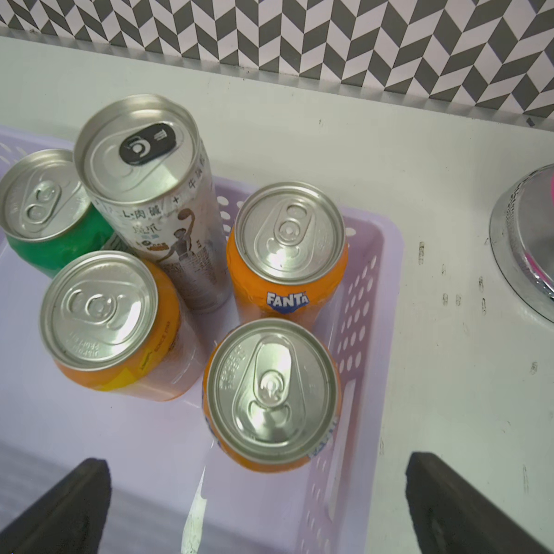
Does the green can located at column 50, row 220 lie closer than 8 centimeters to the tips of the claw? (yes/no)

no

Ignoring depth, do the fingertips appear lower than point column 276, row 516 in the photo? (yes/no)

no

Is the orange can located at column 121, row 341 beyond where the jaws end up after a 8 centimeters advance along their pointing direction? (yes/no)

no

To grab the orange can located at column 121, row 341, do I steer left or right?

left

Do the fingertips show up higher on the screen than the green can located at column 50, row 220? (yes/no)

no

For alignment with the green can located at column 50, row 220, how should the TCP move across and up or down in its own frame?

left: 10.0 centimeters; up: 4.6 centimeters

